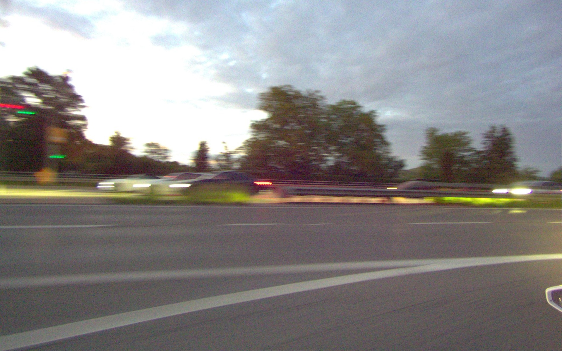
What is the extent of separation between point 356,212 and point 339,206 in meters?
1.55

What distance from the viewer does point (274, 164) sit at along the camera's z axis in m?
40.8

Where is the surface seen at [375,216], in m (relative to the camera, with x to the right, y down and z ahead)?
(3.23, 1.31, 10.00)

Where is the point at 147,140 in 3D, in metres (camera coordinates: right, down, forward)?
(-18.89, -5.00, 40.28)

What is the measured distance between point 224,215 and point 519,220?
10253mm

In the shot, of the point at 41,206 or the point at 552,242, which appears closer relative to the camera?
the point at 552,242

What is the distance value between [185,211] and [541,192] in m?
19.3

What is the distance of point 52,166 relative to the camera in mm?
25138

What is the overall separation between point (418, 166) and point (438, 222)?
51113mm

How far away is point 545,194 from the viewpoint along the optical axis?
16652 millimetres

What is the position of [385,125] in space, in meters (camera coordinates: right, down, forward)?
(14.02, -6.84, 39.34)

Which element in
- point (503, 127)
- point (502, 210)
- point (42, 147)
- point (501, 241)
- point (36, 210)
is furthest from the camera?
point (503, 127)

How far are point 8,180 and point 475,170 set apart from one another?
2307 inches

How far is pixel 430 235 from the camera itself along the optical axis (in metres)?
7.15

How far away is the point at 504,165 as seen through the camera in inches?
1780

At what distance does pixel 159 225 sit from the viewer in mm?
7060

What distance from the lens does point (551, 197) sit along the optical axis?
17838mm

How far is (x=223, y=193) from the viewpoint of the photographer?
42.0 ft

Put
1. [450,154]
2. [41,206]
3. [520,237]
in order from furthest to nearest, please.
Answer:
[450,154]
[41,206]
[520,237]

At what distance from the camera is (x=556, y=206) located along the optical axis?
1575 centimetres

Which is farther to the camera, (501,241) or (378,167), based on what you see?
(378,167)

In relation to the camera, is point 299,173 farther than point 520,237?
Yes

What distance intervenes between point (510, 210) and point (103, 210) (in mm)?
16704
